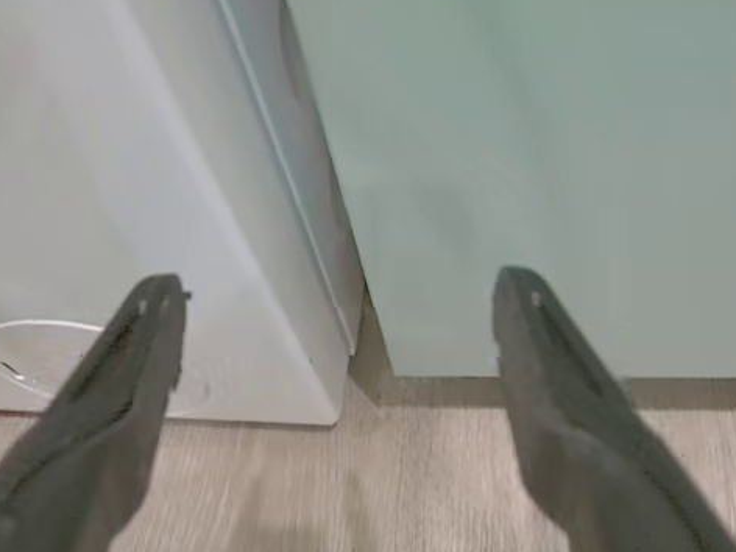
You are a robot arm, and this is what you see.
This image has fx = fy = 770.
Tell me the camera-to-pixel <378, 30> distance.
Around 178 millimetres.
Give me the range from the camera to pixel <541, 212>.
238 millimetres or so.
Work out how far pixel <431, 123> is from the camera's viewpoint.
Its depth is about 206 millimetres.
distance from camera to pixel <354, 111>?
Pixel <354, 111> sits about 203 millimetres away.
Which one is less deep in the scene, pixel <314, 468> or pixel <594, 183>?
Pixel <594, 183> is nearer.
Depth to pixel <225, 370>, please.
Somewhere near 356 millimetres.
